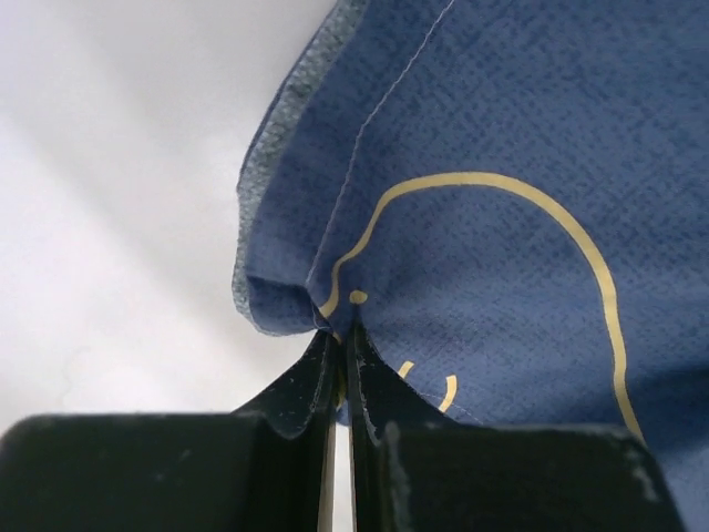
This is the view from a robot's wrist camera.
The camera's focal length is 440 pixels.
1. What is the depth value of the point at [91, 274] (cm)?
19.1
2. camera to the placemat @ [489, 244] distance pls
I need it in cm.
13.7
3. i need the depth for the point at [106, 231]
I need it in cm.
17.3
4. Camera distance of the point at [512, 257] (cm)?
13.9
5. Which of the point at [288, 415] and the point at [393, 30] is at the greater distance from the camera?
point at [393, 30]
